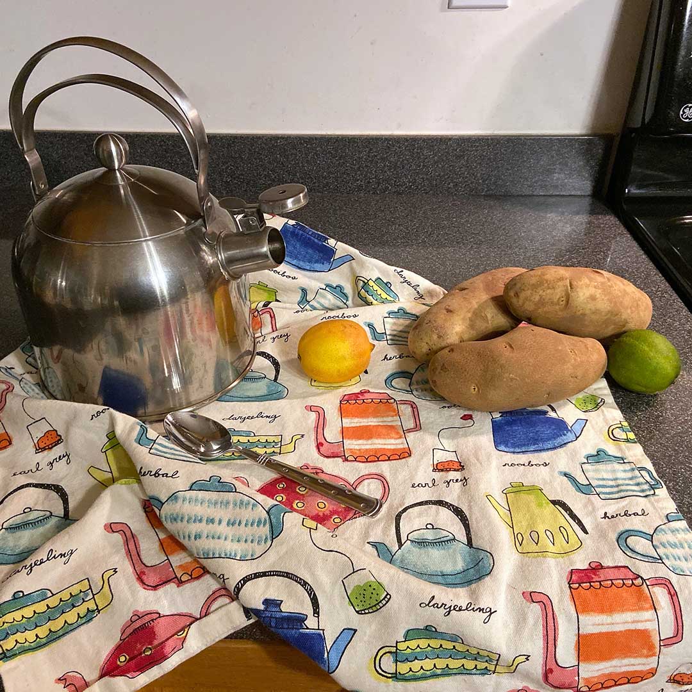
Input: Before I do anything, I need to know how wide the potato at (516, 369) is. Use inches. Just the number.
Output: 2.1
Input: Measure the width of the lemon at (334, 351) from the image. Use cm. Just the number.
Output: 5.4
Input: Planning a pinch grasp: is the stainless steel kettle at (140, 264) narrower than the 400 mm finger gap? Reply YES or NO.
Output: YES
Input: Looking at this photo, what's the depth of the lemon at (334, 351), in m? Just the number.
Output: 0.702
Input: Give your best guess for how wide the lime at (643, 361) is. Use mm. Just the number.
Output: 52
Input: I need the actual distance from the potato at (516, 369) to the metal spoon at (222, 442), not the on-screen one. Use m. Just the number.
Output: 0.203
